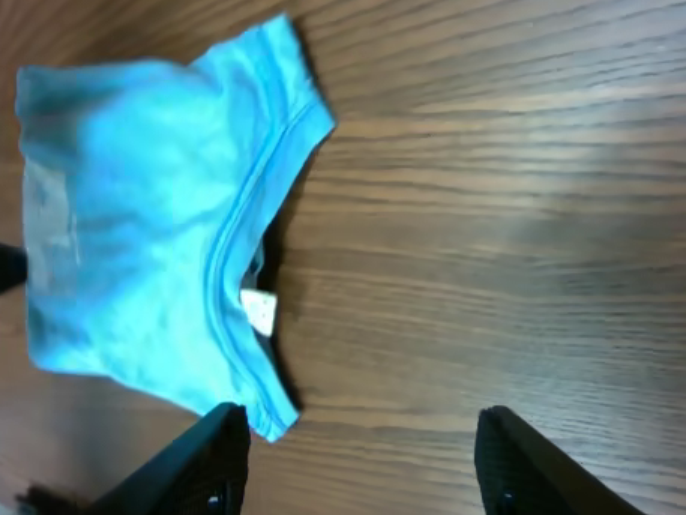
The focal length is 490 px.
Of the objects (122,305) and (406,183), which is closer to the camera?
(406,183)

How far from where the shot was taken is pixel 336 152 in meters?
0.263

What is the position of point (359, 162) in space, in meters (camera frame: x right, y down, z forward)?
(0.009, -0.050, 0.257)

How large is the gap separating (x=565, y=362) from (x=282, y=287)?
6.53 inches

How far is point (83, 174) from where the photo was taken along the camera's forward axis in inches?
11.85

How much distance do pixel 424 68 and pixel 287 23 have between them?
0.076 metres

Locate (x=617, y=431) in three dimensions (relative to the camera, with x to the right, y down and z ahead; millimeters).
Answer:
(129, 82, 223)

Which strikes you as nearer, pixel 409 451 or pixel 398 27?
pixel 398 27

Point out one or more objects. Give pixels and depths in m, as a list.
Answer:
- shirt (141, 222): 0.295 m

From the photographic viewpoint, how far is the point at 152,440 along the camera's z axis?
1.398ft

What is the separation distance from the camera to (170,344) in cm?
30.9

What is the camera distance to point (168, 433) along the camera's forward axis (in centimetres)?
41.0

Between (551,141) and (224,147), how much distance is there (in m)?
0.163

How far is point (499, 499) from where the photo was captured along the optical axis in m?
0.082

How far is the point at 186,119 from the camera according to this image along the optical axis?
26.2 cm

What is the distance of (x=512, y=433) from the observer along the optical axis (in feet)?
0.251

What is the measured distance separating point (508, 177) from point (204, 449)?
0.188 m
